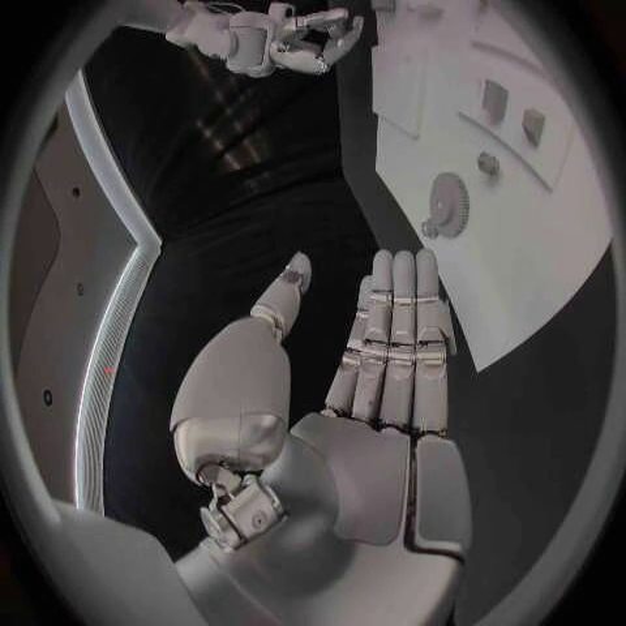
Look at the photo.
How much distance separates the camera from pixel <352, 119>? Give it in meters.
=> 0.38 meters.
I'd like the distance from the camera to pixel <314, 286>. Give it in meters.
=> 0.91 meters.
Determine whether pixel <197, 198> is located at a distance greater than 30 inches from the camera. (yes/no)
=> Yes.
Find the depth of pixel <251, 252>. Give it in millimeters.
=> 1092 millimeters.
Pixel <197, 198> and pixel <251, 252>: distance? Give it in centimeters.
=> 81 centimeters.
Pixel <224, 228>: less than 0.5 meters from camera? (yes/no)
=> No.
